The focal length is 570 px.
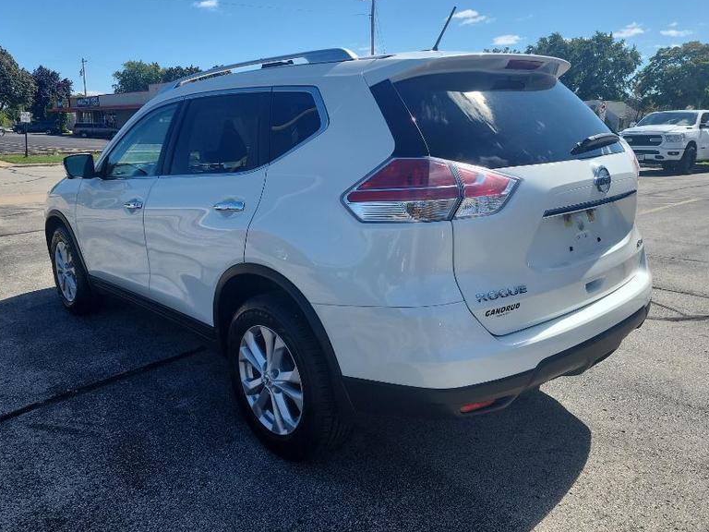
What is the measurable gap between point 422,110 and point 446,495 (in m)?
1.68

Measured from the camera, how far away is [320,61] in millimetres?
2826

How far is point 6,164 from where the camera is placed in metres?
22.7

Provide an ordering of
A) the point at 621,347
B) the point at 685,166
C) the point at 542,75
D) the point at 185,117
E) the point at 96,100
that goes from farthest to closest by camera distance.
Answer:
1. the point at 96,100
2. the point at 685,166
3. the point at 621,347
4. the point at 185,117
5. the point at 542,75

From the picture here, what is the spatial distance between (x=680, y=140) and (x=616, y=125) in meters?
26.2

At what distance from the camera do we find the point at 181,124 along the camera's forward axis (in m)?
3.51

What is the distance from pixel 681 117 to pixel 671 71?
5092cm

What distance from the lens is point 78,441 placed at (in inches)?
117

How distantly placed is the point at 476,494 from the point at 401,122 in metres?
1.66

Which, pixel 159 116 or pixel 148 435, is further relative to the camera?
pixel 159 116

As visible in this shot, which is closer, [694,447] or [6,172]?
[694,447]

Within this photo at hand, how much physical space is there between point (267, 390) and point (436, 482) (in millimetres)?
904

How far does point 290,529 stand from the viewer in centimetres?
236

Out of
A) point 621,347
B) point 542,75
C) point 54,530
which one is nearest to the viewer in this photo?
point 54,530

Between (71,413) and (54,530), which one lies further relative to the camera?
(71,413)

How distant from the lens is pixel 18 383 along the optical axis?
3.60 m

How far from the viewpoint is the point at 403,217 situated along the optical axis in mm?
2189

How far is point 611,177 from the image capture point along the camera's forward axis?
2.73 m

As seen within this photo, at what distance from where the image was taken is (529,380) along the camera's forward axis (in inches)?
92.0

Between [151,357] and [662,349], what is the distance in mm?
3647

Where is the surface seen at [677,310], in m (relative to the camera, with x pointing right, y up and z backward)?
(2.77, -0.38, -5.08)

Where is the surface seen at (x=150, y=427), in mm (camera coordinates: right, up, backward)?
(-1123, -883, -3117)

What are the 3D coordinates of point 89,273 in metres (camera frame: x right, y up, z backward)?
(-2.13, -0.06, -4.49)
